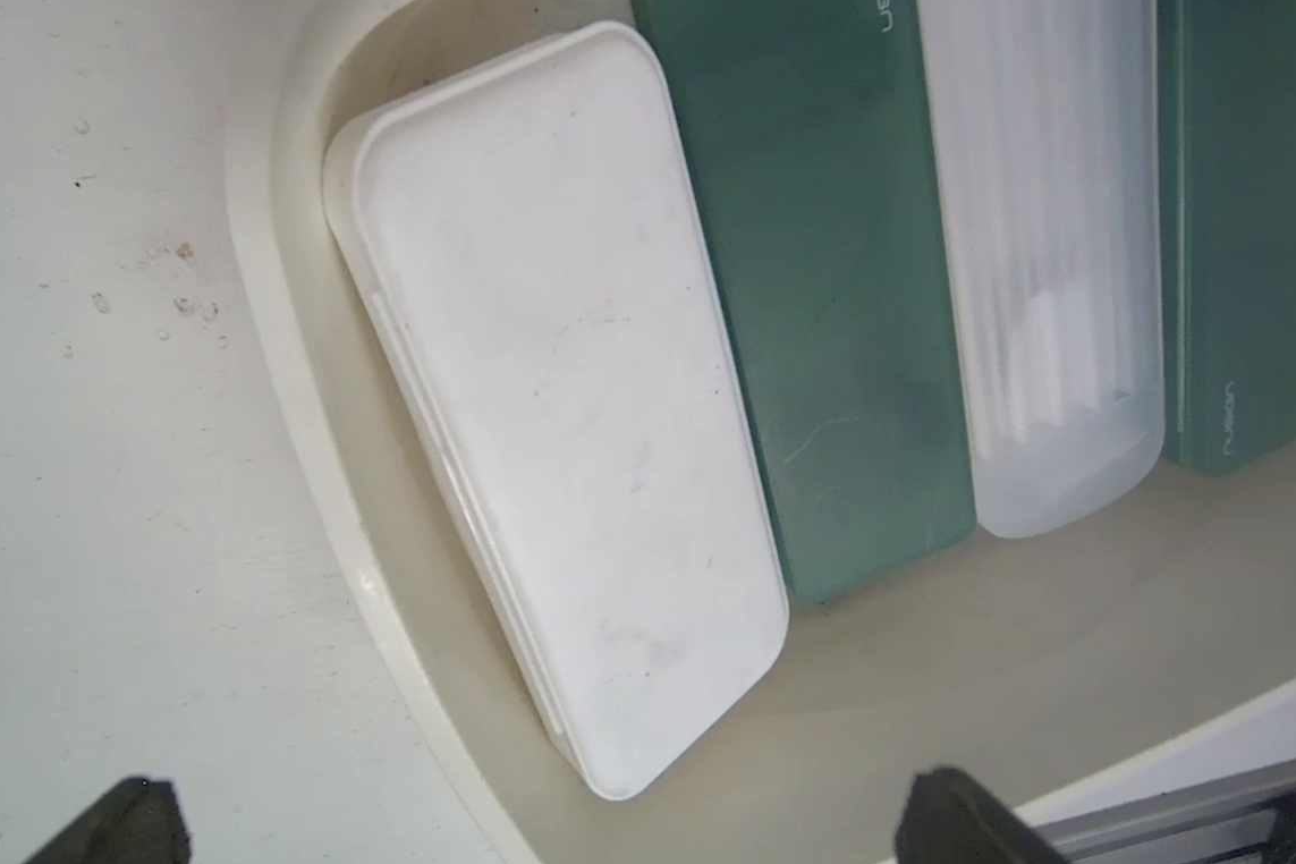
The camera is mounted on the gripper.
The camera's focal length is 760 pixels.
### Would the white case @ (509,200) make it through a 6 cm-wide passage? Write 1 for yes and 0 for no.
0

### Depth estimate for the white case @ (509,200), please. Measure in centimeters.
18.1 cm

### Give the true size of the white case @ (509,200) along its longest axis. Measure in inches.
7.6 in

